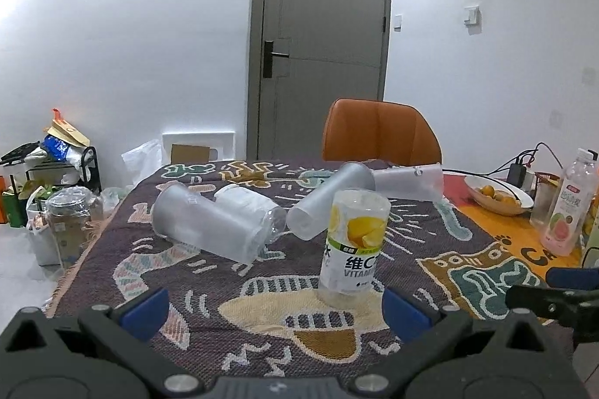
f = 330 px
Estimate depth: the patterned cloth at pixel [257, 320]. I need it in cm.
It's about 33 centimeters away.
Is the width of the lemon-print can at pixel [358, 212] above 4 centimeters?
yes
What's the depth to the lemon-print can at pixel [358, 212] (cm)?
It's about 31 centimeters away.
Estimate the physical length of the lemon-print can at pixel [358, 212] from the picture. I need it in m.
0.11 meters, roughly.
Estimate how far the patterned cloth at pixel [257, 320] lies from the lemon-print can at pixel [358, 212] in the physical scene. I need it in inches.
Around 6 inches, point to point.
